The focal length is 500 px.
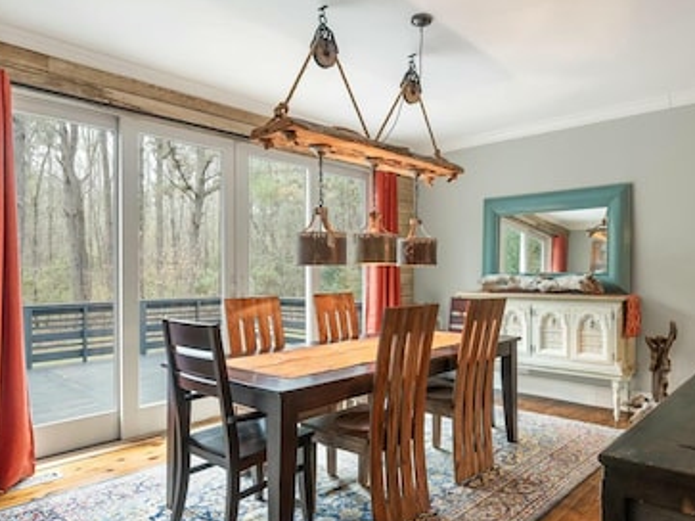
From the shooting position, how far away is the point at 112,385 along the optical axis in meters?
3.48

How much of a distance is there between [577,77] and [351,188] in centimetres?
234

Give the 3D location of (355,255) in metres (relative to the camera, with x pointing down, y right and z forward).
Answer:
(-0.02, 0.06, 2.61)

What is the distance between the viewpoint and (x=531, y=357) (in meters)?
4.11

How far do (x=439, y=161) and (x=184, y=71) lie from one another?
6.41 ft

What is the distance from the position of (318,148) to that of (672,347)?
3165mm

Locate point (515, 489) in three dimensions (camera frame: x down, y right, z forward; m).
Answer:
(1.20, 0.89, 2.49)

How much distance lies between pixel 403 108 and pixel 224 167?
1.51 metres

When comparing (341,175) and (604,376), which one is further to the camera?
(341,175)

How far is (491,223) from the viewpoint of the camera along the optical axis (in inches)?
187

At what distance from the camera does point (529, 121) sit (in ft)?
14.4

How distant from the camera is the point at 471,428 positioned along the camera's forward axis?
8.73 feet

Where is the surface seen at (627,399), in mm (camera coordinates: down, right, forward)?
(1107, 2245, 3717)

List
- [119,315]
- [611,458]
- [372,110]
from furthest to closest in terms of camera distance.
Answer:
[372,110], [119,315], [611,458]

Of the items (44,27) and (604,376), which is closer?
(44,27)

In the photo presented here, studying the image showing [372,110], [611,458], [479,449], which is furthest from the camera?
[372,110]

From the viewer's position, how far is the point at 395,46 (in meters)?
3.01

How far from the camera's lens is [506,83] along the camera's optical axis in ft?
11.5

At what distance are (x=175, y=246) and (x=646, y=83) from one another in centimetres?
358

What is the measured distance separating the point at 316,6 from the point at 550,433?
305cm

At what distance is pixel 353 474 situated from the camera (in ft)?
9.20

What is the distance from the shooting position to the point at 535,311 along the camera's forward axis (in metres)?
4.12
